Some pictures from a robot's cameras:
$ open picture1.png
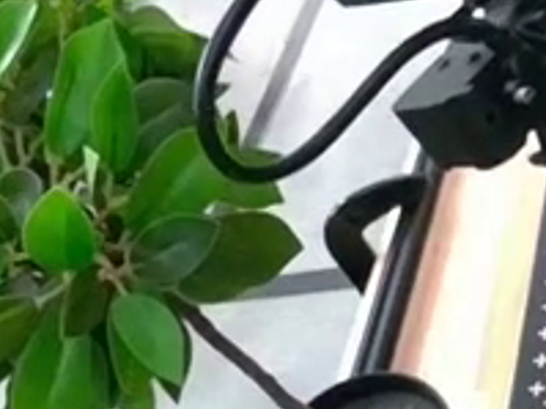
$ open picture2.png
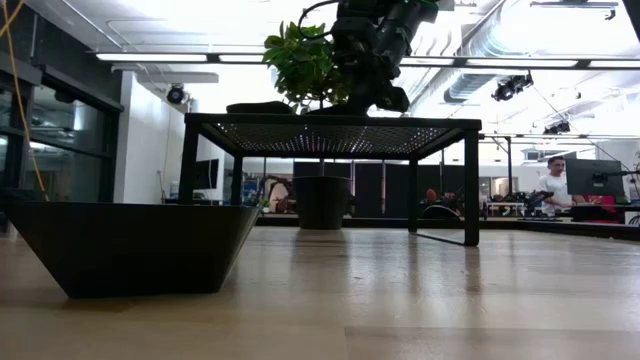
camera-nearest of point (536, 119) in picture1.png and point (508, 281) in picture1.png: point (536, 119) in picture1.png
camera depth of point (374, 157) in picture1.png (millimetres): 2374
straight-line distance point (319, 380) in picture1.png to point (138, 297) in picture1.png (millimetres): 1686
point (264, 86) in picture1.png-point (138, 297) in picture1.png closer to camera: point (138, 297) in picture1.png
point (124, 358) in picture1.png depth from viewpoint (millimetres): 277
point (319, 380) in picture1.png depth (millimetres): 1919
